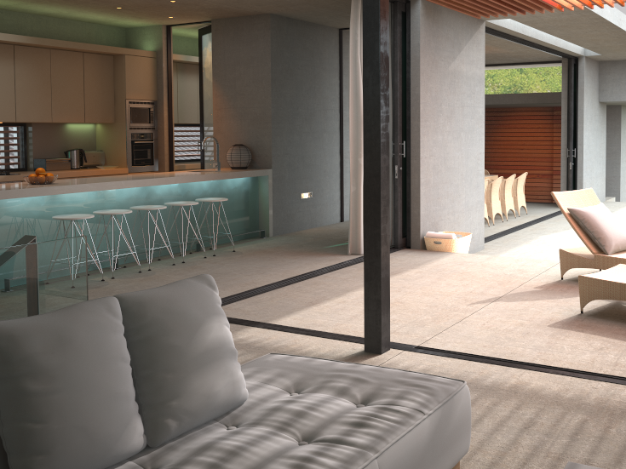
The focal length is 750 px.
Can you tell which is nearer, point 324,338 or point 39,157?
point 324,338

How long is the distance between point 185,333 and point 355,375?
31.5 inches

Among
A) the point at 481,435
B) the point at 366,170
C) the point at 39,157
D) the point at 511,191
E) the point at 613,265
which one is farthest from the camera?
the point at 511,191

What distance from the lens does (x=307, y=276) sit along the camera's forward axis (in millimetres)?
7329

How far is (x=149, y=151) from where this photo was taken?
10.9 metres

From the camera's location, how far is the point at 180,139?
1254 centimetres

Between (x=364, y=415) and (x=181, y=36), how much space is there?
10397 mm

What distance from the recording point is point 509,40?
41.1 feet

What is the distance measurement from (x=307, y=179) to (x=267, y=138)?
103cm

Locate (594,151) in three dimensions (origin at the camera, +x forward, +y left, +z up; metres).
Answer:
(16.52, -6.30, 1.86)

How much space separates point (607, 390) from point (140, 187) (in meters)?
5.62

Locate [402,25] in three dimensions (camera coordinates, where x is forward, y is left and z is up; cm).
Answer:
(871, -106, 247)

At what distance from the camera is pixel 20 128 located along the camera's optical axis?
1001 cm

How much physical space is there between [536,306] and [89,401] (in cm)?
450

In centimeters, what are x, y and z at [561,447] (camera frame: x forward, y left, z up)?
(335, -110, -93)

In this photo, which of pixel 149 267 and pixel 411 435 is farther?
pixel 149 267

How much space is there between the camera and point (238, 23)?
32.8 ft

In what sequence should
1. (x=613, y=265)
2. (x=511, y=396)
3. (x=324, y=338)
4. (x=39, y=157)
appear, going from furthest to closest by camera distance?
1. (x=39, y=157)
2. (x=613, y=265)
3. (x=324, y=338)
4. (x=511, y=396)

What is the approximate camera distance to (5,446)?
211cm

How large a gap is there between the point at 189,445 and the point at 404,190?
6.79 meters

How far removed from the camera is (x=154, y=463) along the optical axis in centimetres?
241

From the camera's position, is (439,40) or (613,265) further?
(439,40)

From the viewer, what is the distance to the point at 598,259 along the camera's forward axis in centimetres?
673
